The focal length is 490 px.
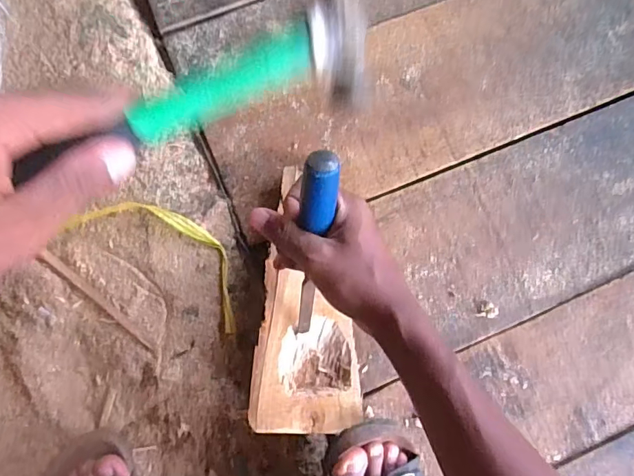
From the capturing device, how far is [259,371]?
45.2 centimetres

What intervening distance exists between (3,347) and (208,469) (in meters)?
0.25

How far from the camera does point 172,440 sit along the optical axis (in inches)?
19.90

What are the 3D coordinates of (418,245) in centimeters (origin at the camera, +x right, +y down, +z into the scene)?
(11.2, 0.8, 53.8)

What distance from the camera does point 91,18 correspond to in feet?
1.75

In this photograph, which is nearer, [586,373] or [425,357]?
[425,357]

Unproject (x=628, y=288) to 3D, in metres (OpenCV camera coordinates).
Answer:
(0.353, 0.057, 0.551)

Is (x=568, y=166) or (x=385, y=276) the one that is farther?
(x=568, y=166)

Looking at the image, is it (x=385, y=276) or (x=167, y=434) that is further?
(x=167, y=434)

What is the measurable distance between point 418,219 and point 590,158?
0.22 m

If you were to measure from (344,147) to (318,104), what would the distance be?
5.7cm

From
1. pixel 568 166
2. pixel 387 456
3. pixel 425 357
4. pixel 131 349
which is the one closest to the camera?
pixel 425 357

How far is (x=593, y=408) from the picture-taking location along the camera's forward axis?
53.4cm

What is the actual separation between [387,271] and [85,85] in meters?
0.41

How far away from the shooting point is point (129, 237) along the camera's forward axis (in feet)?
1.70

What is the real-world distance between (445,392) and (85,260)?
404 millimetres

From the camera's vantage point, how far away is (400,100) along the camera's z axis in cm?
55.7

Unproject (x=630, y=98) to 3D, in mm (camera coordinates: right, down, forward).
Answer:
(375, -167, 580)

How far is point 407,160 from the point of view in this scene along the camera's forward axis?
55.1 cm

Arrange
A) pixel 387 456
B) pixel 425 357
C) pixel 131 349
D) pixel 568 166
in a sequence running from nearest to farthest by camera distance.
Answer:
pixel 425 357 < pixel 387 456 < pixel 131 349 < pixel 568 166

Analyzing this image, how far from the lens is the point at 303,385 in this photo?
18.66 inches

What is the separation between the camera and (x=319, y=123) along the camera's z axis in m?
0.55

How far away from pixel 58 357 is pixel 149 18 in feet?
1.26
